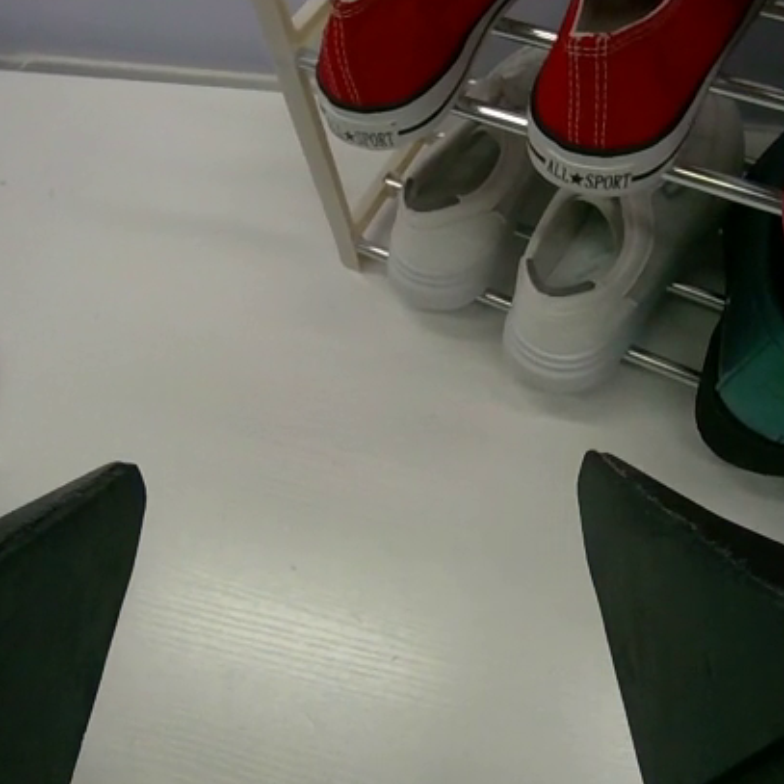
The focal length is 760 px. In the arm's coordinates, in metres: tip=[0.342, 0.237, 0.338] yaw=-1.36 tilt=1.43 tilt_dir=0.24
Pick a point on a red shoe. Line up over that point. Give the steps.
Red shoe: at (405, 29)
Spot straight below the gripper: (471, 713)
Gap right in the image ≈ 0.005 m (as if seen from straight overhead; perspective puts the point's pixel left of the landing spot)
Gap up in the image ≈ 0.223 m
Image right, in the arm's axes = (cos(yaw), sin(yaw)) = (cos(-1.36), sin(-1.36)) = (0.209, -0.978)
Image up, in the arm's axes = (-sin(yaw), cos(yaw)) = (0.978, 0.209)
Move = gap right · image right + gap up · image up = 0.005 · (0.209, -0.978) + 0.223 · (0.978, 0.209) = (0.219, 0.042) m
Goal = tip + move = (0.342, 0.237) + (0.219, 0.042) = (0.561, 0.279) m
Length of the move = √(0.219² + 0.042²) = 0.223 m
Lined up to begin with (within 0.02 m)? 0.223 ≥ 0.02, so no
